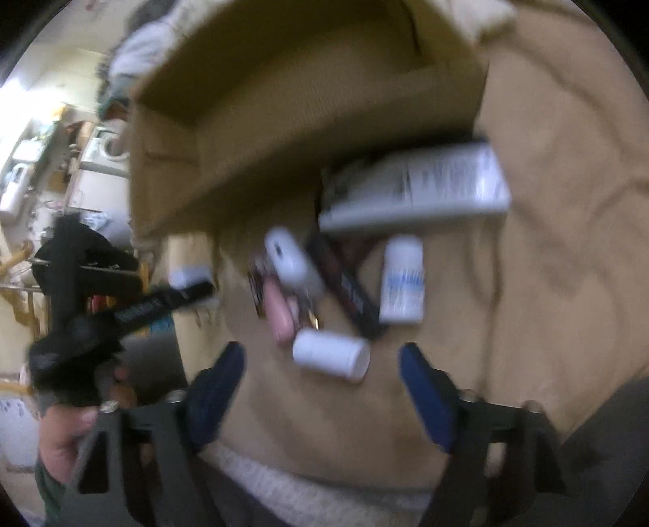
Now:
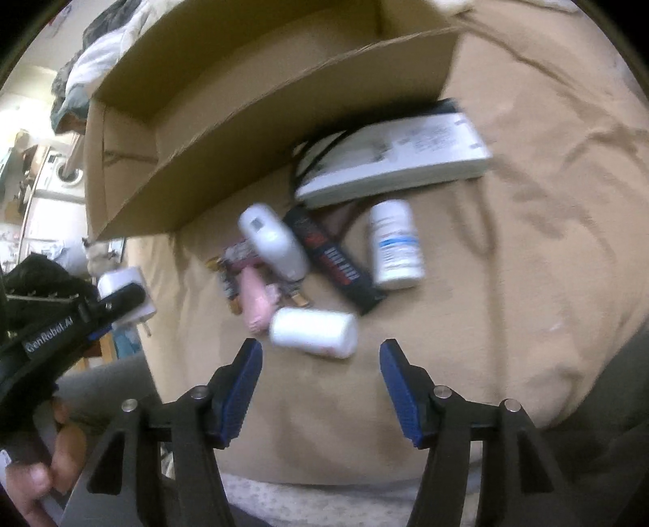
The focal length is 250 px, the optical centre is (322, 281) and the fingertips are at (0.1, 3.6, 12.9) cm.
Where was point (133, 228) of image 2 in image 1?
[173, 232]
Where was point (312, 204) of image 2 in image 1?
[331, 235]
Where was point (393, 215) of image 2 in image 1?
[407, 252]
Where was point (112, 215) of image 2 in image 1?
[155, 219]
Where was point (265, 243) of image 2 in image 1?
[284, 268]
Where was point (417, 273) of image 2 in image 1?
[418, 315]
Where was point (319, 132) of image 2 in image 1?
[346, 157]
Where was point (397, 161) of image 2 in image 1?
[416, 199]
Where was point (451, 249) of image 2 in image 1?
[456, 294]
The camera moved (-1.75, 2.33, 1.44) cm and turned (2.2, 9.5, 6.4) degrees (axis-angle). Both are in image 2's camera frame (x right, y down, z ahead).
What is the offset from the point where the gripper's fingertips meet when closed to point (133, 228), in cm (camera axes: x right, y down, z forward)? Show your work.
Same point in image 1: (173, 232)
Lens distortion: too large to triangulate
Depth by eye ~ 15.4 cm
Right of the camera ~ -15.1 cm
Down from the camera ~ -4.3 cm
From the fingertips = (right, down, depth) - fingertips = (-15.1, -4.3, 15.4) - (0.1, 3.6, 12.9) = (-15.2, -7.9, 2.5) cm
Would closing now pinch that exact spot? no
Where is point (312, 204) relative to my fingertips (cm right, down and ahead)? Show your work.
Same point in image 1: (331, 235)
Lens distortion: small
Corrected for the turn = (331, 235) rotated by (-2.2, -9.5, -6.4) degrees = (285, 246)
Shift in y = 246 - 204 = 42 px
Pixels from centre = 246 - 281 = -35 px
Depth = (focal length * move down - pixels from centre * move ahead) / shift = (250 * 2.33 - (-35) * 1.44) / 42 = (582.5 - (-50.4)) / 42 = 632.9 / 42 = 15.1 cm
Right of the camera = (x - centre x) * depth / focal length = (312 - 322) * 15.1 / 250 = -0.6 cm
Down from the camera = (y - centre y) * depth / focal length = (204 - 281) * 15.1 / 250 = -4.7 cm
From the fingertips = (right, down, depth) - fingertips = (-0.6, -4.7, 15.1) - (0.1, 3.6, 12.9) = (-0.7, -8.3, 2.2) cm
Would closing now pinch that exact spot? no
